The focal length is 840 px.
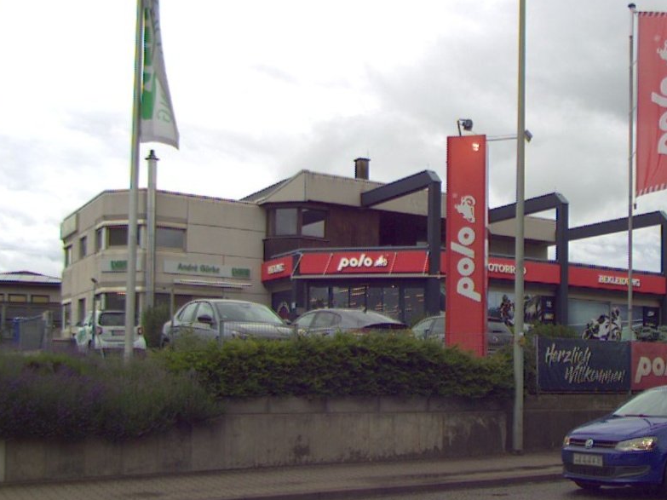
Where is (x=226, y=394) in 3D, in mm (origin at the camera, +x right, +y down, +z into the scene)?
(-1584, 2059, 12370)

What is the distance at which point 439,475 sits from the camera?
11.4 metres

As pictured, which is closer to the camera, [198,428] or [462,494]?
[462,494]

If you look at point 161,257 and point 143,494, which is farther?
point 161,257

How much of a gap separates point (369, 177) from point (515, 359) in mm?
25946

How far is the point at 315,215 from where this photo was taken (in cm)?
4351

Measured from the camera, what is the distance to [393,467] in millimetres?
12268

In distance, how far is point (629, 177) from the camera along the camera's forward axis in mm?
18155

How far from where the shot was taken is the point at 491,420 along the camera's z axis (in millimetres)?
14650

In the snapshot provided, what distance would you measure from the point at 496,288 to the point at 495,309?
0.91m

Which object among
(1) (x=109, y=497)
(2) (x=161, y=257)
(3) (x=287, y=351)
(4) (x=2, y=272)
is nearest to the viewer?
(1) (x=109, y=497)

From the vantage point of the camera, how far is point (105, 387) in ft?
37.1

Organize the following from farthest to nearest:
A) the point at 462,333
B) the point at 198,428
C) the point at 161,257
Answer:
the point at 161,257
the point at 462,333
the point at 198,428

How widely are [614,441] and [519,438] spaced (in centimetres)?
422

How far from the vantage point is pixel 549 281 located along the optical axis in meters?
37.7

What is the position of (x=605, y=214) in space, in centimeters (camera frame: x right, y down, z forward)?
(1464, -183, 4491)

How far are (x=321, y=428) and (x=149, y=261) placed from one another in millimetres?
24616

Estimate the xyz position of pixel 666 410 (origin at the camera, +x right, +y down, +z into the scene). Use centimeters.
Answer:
(446, 206, 1087)

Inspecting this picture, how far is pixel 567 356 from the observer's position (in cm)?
1600

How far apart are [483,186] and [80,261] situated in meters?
27.4

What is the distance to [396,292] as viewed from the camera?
3497 cm

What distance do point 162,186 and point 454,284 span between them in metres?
23.8

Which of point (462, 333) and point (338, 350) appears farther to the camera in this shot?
point (462, 333)
